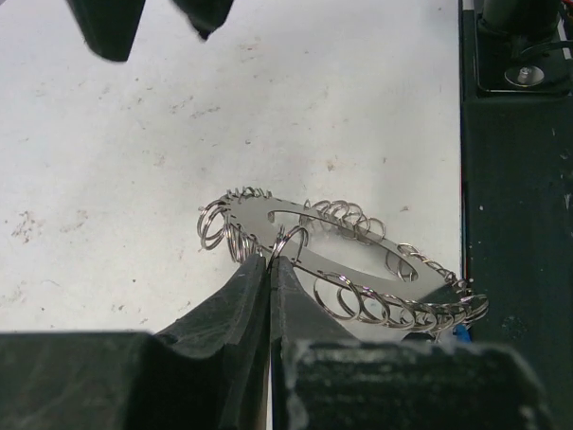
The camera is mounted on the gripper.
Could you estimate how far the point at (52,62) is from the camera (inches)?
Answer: 20.4 in.
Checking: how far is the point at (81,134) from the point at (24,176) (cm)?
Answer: 6.7 cm.
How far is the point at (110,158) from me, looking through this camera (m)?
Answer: 0.384 m.
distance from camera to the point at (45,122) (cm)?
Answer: 43.9 cm.
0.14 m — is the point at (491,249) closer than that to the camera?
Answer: No.
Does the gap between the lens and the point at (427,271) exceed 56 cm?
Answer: No.
